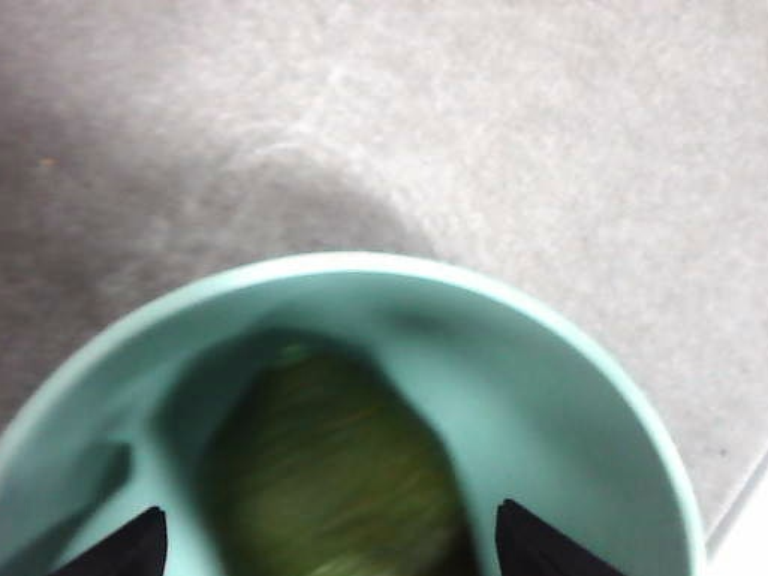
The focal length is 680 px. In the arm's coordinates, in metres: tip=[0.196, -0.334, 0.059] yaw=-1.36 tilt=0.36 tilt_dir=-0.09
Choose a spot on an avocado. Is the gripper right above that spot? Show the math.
Avocado: pixel (348, 545)
Where the gripper would land: (340, 523)
Error right in the image ≈ 0.000 m
Error up in the image ≈ 0.000 m
Image right, in the arm's axes = (cos(yaw), sin(yaw)) = (cos(-1.36), sin(-1.36)) = (0.209, -0.978)
Image up, in the arm's axes = (-sin(yaw), cos(yaw)) = (0.978, 0.209)
Move = error right × image right + error up × image up = 0.000 × (0.209, -0.978) + 0.000 × (0.978, 0.209) = (0.000, 0.000) m
New position = tip + move = (0.196, -0.334) + (0.000, 0.000) = (0.196, -0.334) m
Distance to move = √(0.000² + 0.000²) = 0.000 m
Lined up (within 0.02 m)? 0.000 < 0.02, so yes
